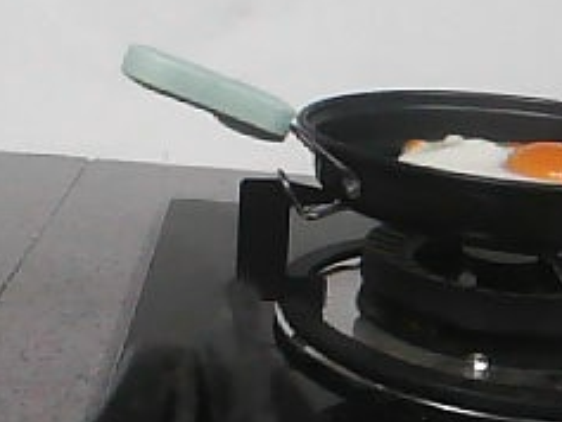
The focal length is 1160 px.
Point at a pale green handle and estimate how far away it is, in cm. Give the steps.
Pixel: (252, 110)
Edge pixels: (125, 60), (290, 126)
Size in pixels = √((290 - 125)² + (126 - 60)²) = 178 px
Real size ≈ 6.2 cm
Distance = focal length × real size / size in pixels = 1160 × 6.2 / 178 = 40.4 cm
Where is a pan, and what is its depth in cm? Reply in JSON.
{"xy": [380, 119], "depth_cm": 51.1}
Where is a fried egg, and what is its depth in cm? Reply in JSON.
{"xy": [548, 162], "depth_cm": 45.9}
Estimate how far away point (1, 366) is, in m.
0.432
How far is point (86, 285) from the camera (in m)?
0.523
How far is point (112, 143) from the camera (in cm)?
76.0
